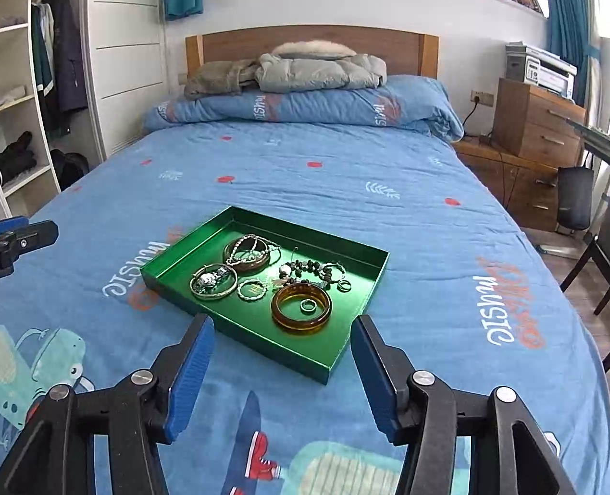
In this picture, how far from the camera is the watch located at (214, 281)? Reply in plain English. Roughly 40.6 centimetres.
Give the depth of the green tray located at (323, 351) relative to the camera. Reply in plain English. Around 32.7 centimetres.
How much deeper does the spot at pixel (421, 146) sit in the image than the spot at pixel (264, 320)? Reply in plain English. Approximately 69.6 centimetres.
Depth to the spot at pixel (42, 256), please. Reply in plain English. The spot at pixel (42, 256) sits about 45.3 centimetres away.
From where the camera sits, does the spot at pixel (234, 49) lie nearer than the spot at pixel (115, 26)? no
